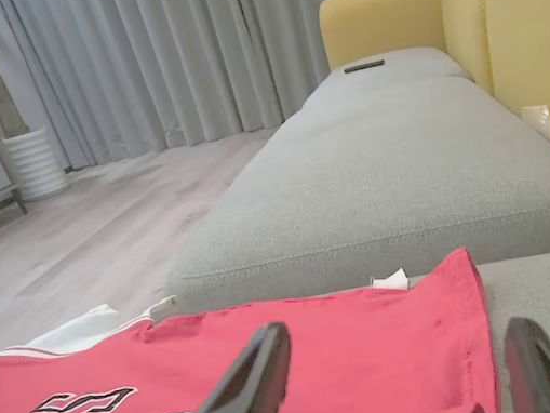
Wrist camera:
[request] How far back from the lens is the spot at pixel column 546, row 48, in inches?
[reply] It's 33.4 inches away.
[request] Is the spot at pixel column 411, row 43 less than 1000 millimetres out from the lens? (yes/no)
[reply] No.
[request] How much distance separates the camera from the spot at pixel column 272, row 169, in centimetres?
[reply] The camera is 90.3 centimetres from the spot at pixel column 272, row 169.
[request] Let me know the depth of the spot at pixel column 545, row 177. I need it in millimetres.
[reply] About 598 millimetres from the camera.
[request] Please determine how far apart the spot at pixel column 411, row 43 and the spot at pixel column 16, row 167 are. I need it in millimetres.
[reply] Approximately 2267 millimetres.
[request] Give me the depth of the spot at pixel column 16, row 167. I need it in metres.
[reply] That's 3.368 metres.
